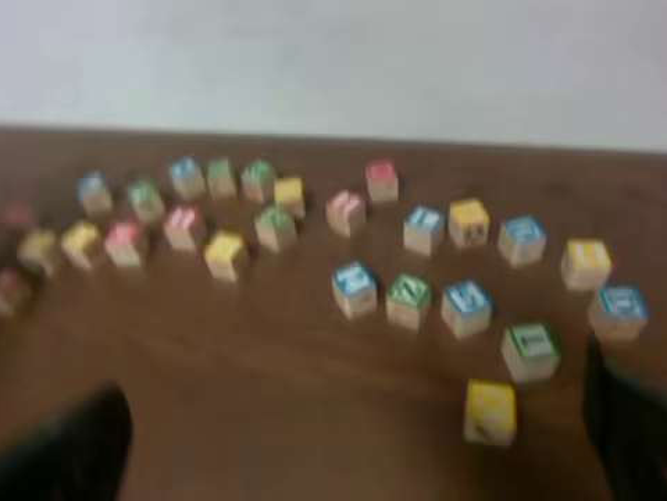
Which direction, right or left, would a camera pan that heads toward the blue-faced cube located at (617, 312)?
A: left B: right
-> B: right
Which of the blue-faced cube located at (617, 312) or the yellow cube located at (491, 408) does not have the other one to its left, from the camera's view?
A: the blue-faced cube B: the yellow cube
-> B: the yellow cube
